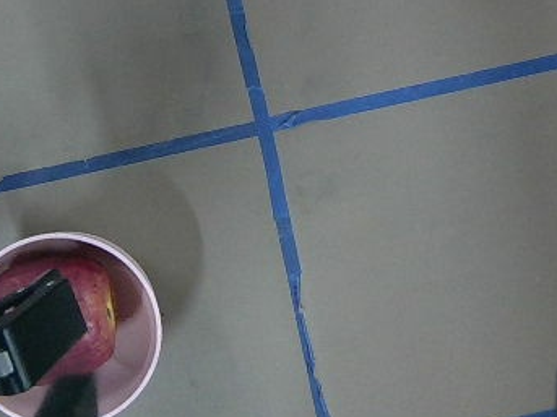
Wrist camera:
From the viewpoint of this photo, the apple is 0.448 m away.
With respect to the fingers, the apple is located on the left.
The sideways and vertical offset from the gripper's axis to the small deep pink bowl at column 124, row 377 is 0.103 m left and 0.137 m down.
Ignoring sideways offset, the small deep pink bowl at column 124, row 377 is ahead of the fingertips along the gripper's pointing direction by 0.296 m.
